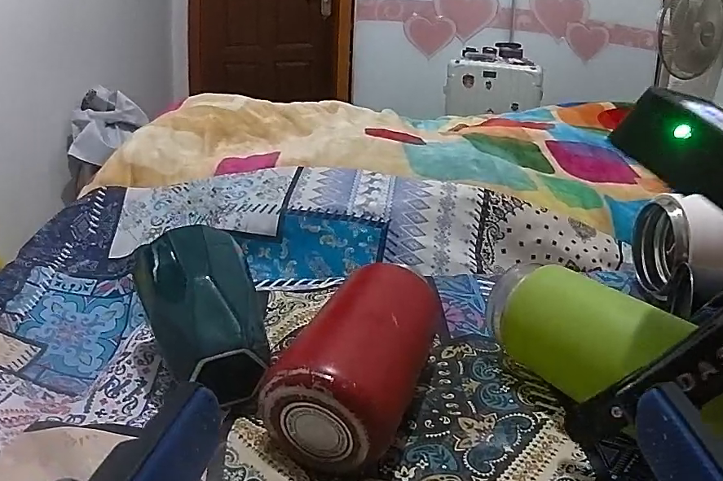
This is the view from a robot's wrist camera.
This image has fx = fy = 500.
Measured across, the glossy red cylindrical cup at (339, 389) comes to 56 mm.
